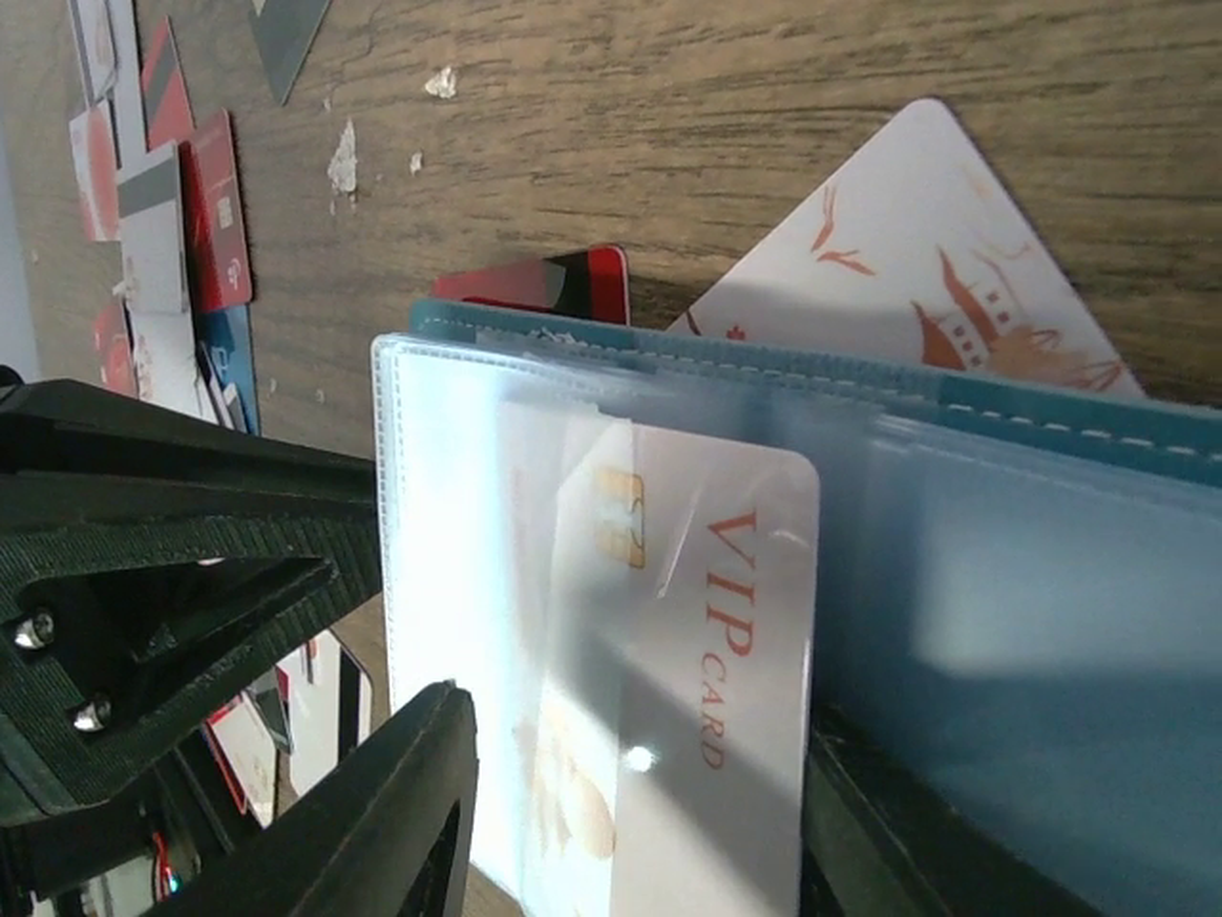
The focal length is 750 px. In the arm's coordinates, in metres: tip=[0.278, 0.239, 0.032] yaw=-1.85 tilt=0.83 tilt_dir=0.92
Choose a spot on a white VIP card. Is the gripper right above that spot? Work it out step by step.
White VIP card: pixel (659, 730)
Spot straight below the gripper: (619, 727)
Gap right in the image ~ 0.007 m
Gap up in the image ~ 0.003 m
Image right, in the arm's axes = (cos(yaw), sin(yaw)) = (cos(-1.85), sin(-1.85)) = (-0.276, -0.961)
Image up, in the arm's axes = (-sin(yaw), cos(yaw)) = (0.961, -0.276)
Move = gap right * image right + gap up * image up = 0.007 * (-0.276, -0.961) + 0.003 * (0.961, -0.276) = (0.001, -0.008) m
Goal = tip + move = (0.278, 0.239) + (0.001, -0.008) = (0.279, 0.231) m
Length of the move = sqrt(0.001**2 + (-0.008)**2) = 0.008 m
Lined up (within 0.02 m)? 0.008 < 0.02, so yes
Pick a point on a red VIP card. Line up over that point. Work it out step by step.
Red VIP card: pixel (218, 249)
Spot straight below the gripper: (619, 727)
Gap right in the image ~ -0.191 m
Gap up in the image ~ 0.075 m
Image right, in the arm's axes = (cos(yaw), sin(yaw)) = (cos(-1.85), sin(-1.85)) = (-0.276, -0.961)
Image up, in the arm's axes = (-sin(yaw), cos(yaw)) = (0.961, -0.276)
Move = gap right * image right + gap up * image up = -0.191 * (-0.276, -0.961) + 0.075 * (0.961, -0.276) = (0.125, 0.163) m
Goal = tip + move = (0.278, 0.239) + (0.125, 0.163) = (0.403, 0.402) m
Length of the move = sqrt(0.125**2 + 0.163**2) = 0.205 m
Lined up before moving (within 0.02 m)? 0.205 >= 0.02, so no
